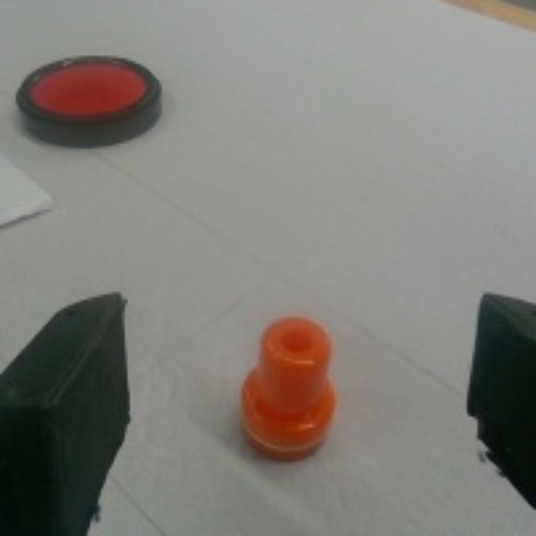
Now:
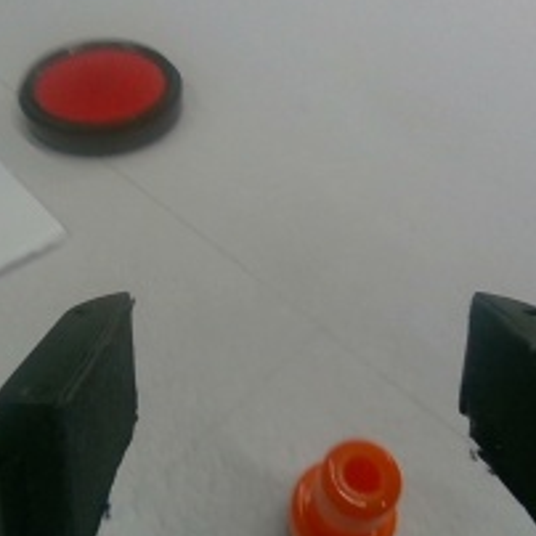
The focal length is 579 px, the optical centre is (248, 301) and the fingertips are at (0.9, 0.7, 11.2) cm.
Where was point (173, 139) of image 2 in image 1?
[154, 135]
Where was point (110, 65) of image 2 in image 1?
[98, 75]
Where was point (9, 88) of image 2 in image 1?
[8, 96]
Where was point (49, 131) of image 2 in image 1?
[42, 126]
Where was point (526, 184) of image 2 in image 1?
[467, 168]
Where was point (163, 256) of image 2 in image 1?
[141, 221]
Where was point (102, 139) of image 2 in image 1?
[89, 133]
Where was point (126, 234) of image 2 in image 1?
[108, 205]
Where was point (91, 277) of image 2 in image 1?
[76, 237]
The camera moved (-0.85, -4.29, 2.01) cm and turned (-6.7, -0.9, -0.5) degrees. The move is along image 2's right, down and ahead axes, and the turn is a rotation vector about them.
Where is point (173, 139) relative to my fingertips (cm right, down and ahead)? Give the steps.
In image 1: (154, 135)
Lens distortion: small
With the camera's turn undone = (154, 135) rotated by (6.7, 0.9, 0.5) degrees = (161, 59)
Parallax in y = 59 - 139 = -80 px
Pixels from centre = 59 - 301 = -242 px
Depth = (focal length * move down - pixels from centre * move ahead) / parallax = (579 * (-4.29) - (-242) * 2.01) / (-80) = (-2483.91 - (-486.42)) / (-80) = -1997.49 / (-80) = 25.0 cm
Right of the camera = (x - centre x) * depth / focal length = (173 - 248) * 25.0 / 579 = -3.2 cm
Down from the camera = (y - centre y) * depth / focal length = (139 - 301) * 25.0 / 579 = -7.0 cm
From the fingertips = (right, down, depth) - fingertips = (-3.2, -7.0, 25.0) - (0.9, 0.7, 11.2) = (-4.1, -7.7, 13.8) cm
Is that point where the fingertips would close? no
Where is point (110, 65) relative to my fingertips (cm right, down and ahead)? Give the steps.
In image 1: (98, 75)
Lens distortion: small
With the camera's turn undone = (98, 75) rotated by (6.7, 0.9, 0.5) degrees = (102, -7)
Parallax in y = -7 - 65 = -72 px
Pixels from centre = -7 - 301 = -308 px
Depth = (focal length * move down - pixels from centre * move ahead) / parallax = (579 * (-4.29) - (-308) * 2.01) / (-72) = (-2483.91 - (-619.08)) / (-72) = -1864.83 / (-72) = 25.9 cm
Right of the camera = (x - centre x) * depth / focal length = (110 - 248) * 25.9 / 579 = -6.2 cm
Down from the camera = (y - centre y) * depth / focal length = (65 - 301) * 25.9 / 579 = -10.6 cm
From the fingertips = (right, down, depth) - fingertips = (-6.2, -10.6, 25.9) - (0.9, 0.7, 11.2) = (-7.1, -11.3, 14.7) cm
Is that point where the fingertips would close? no
